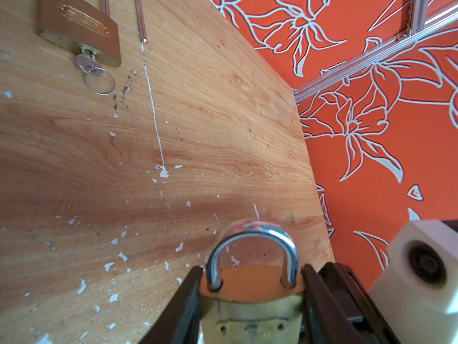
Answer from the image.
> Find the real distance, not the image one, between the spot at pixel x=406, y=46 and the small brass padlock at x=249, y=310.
about 33.0 inches
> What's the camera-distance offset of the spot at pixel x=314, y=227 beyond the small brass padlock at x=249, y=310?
about 17.2 inches
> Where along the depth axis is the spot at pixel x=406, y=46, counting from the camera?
about 21.2 inches
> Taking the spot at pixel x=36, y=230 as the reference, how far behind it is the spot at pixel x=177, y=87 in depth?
about 5.0 inches
